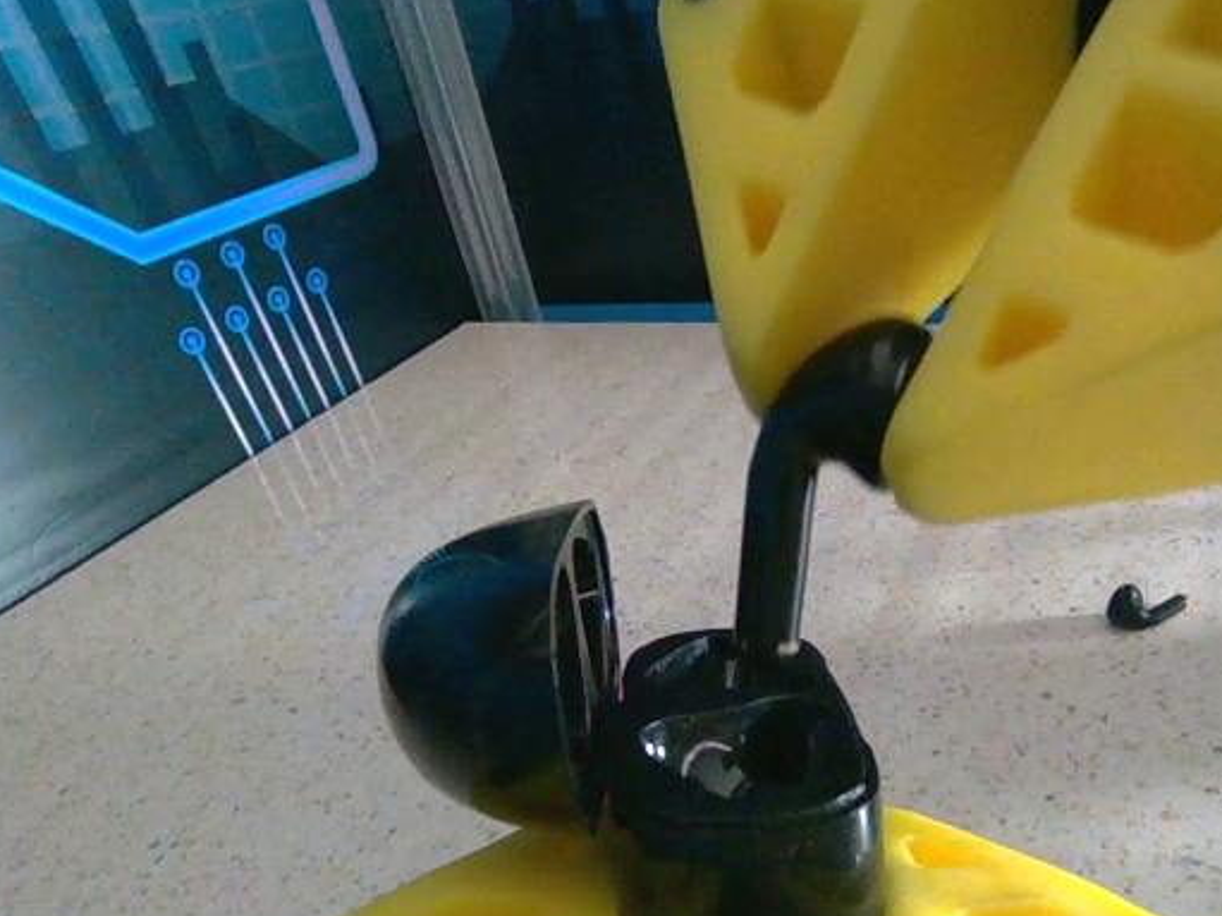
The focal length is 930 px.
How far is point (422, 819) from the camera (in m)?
0.33
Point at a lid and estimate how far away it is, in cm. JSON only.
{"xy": [498, 637], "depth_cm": 6.3}
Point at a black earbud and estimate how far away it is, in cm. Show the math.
Position in the image: (1127, 608)
Opposite edges: (1107, 604), (1171, 616)
Size in the image = sqrt((1171 - 1107)^2 + (616 - 604)^2) = 65 px
Physical size: about 2.5 cm
Distance from the camera = focal length * physical size / size in the image = 930 * 2.5 / 65 = 35.8 cm
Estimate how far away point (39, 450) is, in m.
0.53
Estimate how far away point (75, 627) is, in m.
0.49
